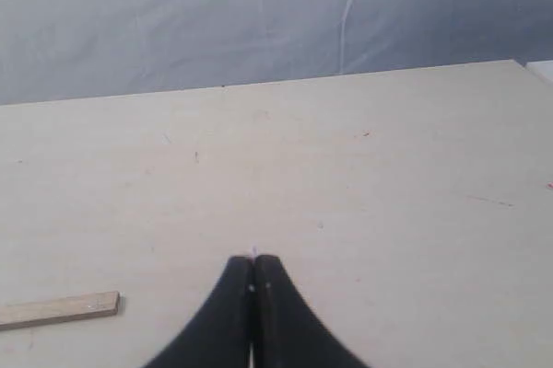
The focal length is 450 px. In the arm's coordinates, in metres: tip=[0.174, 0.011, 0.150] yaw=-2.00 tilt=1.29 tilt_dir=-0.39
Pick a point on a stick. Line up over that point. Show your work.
Stick: at (42, 310)
Where the gripper would land: below the image
Error right in the image ≈ -0.184 m
Error up in the image ≈ 0.141 m
Image right, in the arm's axes = (cos(yaw), sin(yaw)) = (cos(-2.00), sin(-2.00)) = (-0.416, -0.909)
Image up, in the arm's axes = (-sin(yaw), cos(yaw)) = (0.909, -0.416)
Move = error right × image right + error up × image up = -0.184 × (-0.416, -0.909) + 0.141 × (0.909, -0.416) = (0.205, 0.109) m
Target = tip + move = (0.174, 0.011) + (0.205, 0.109) = (0.379, 0.120) m
Length of the move = √(0.205² + 0.109²) = 0.232 m
Lined up to begin with (within 0.02 m)? 0.232 ≥ 0.02, so no
